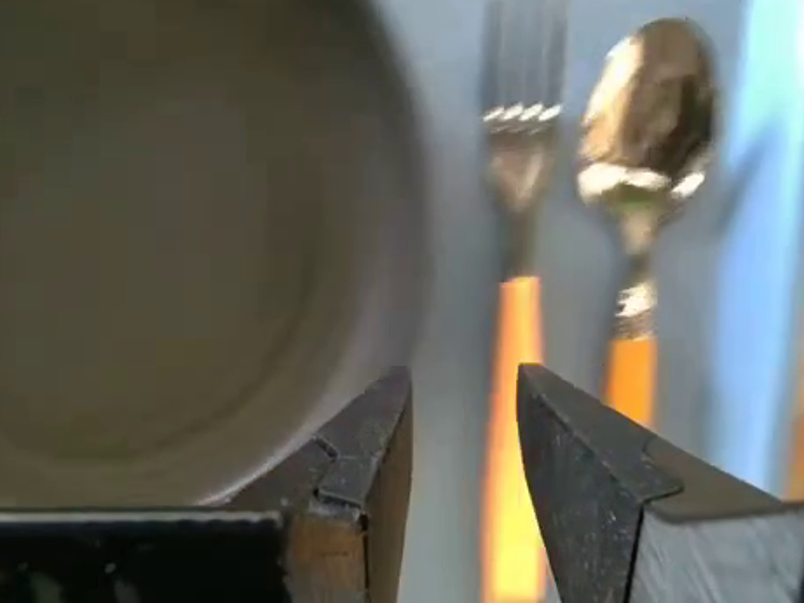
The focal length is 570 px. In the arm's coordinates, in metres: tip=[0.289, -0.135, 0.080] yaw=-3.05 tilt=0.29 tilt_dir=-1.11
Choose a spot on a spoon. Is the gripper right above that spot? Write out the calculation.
Spoon: pixel (644, 152)
Where the gripper would land: (474, 321)
Error right in the picture: about 0.053 m
Error up in the picture: about 0.055 m
Picture right, in the arm's axes = (cos(yaw), sin(yaw)) = (cos(-3.05), sin(-3.05)) = (-0.996, -0.091)
Picture up, in the arm's axes = (-sin(yaw), cos(yaw)) = (0.091, -0.996)
Move = error right * picture right + error up * picture up = 0.053 * (-0.996, -0.091) + 0.055 * (0.091, -0.996) = (-0.048, -0.060) m
New position = tip + move = (0.289, -0.135) + (-0.048, -0.060) = (0.241, -0.195) m
Distance to move = sqrt((-0.048)^2 + (-0.060)^2) = 0.077 m
Lined up (within 0.02 m)? 0.077 >= 0.02, so no
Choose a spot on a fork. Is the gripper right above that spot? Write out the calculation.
Fork: pixel (524, 133)
Where the gripper would land: (474, 321)
Error right in the picture: about 0.017 m
Error up in the picture: about 0.064 m
Picture right, in the arm's axes = (cos(yaw), sin(yaw)) = (cos(-3.05), sin(-3.05)) = (-0.996, -0.091)
Picture up, in the arm's axes = (-sin(yaw), cos(yaw)) = (0.091, -0.996)
Move = error right * picture right + error up * picture up = 0.017 * (-0.996, -0.091) + 0.064 * (0.091, -0.996) = (-0.011, -0.065) m
New position = tip + move = (0.289, -0.135) + (-0.011, -0.065) = (0.278, -0.200) m
Distance to move = sqrt((-0.011)^2 + (-0.065)^2) = 0.066 m
Lined up (within 0.02 m)? 0.066 >= 0.02, so no
